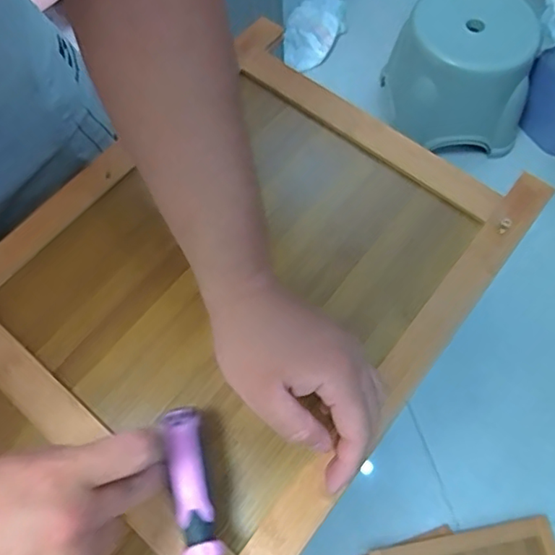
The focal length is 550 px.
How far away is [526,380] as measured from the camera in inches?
43.68

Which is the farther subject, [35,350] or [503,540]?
[503,540]

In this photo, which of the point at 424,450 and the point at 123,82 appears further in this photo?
the point at 424,450

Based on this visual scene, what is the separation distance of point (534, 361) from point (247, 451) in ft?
3.042

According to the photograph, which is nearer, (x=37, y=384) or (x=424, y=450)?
(x=37, y=384)

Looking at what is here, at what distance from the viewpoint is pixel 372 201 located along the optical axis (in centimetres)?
45.9

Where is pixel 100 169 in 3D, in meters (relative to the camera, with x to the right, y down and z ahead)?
(-0.151, -0.093, 0.462)

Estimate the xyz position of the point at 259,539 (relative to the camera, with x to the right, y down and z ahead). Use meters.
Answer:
(-0.011, 0.163, 0.357)

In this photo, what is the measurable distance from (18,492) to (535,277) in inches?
46.05

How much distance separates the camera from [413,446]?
3.363 ft

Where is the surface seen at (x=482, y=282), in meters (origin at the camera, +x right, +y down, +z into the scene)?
(0.159, 0.003, 0.423)

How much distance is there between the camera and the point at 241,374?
1.030 feet

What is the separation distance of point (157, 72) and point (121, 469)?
0.677 ft

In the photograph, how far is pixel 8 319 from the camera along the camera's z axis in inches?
16.57

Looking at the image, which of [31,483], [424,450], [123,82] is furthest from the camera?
[424,450]

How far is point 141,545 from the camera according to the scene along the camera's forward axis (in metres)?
0.364

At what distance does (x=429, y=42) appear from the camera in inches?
41.94

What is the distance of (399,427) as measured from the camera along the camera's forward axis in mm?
1044

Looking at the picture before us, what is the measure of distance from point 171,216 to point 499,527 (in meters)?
0.875

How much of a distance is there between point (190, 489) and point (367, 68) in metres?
1.382

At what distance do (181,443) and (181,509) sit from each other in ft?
0.119

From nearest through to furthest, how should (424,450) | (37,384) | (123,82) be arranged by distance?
1. (123,82)
2. (37,384)
3. (424,450)

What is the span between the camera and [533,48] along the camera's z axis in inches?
41.15
